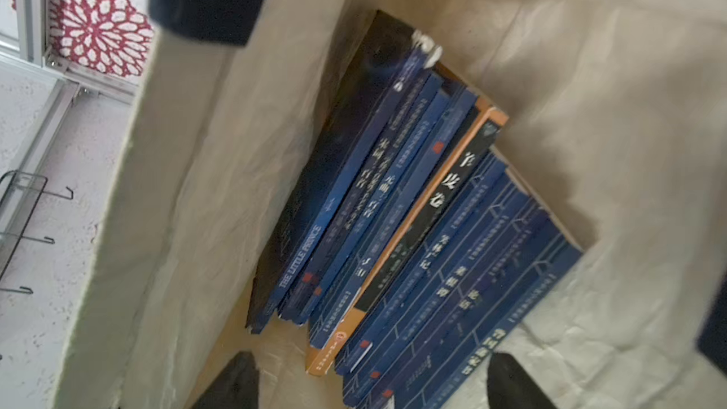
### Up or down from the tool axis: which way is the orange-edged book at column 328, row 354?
Down

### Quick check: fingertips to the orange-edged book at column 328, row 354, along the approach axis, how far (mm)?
114 millimeters

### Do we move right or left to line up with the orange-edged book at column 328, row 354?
Left

